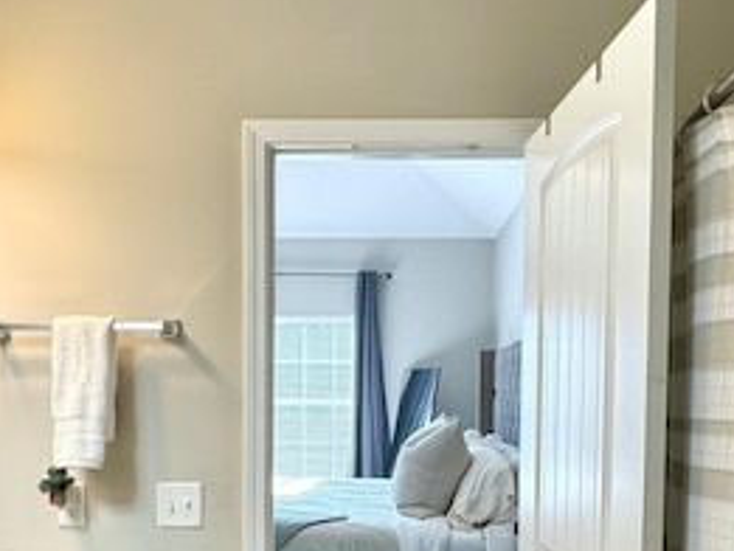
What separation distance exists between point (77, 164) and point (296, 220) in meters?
4.18

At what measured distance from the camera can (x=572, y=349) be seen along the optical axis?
154cm

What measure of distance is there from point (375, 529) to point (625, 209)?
2.18 m

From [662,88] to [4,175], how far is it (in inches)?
64.8

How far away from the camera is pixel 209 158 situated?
2.06 m

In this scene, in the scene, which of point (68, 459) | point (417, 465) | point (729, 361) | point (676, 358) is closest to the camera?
point (729, 361)

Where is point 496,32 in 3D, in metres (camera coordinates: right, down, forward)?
(0.33, -0.58, 2.07)

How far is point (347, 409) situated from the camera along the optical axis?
6.42 meters

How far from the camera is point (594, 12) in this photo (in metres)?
2.06

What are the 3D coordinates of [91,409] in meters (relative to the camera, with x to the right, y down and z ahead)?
(-0.69, 0.35, 1.87)

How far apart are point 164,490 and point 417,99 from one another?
3.98 feet

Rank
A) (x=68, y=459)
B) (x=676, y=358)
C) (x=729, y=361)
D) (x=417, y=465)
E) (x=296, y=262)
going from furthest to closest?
(x=296, y=262)
(x=417, y=465)
(x=68, y=459)
(x=676, y=358)
(x=729, y=361)

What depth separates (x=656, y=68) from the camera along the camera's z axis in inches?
49.8

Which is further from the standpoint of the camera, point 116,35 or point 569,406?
point 116,35

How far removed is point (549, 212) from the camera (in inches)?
69.4

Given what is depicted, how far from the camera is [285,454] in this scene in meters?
6.41

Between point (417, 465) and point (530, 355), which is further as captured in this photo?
point (417, 465)

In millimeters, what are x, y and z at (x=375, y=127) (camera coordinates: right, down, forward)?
(24, -348, 2030)

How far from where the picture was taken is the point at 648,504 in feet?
3.76

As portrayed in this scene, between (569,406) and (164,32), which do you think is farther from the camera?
(164,32)

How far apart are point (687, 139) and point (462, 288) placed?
16.5ft

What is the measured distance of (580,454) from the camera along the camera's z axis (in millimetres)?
1443

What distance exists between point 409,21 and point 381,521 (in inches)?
82.7
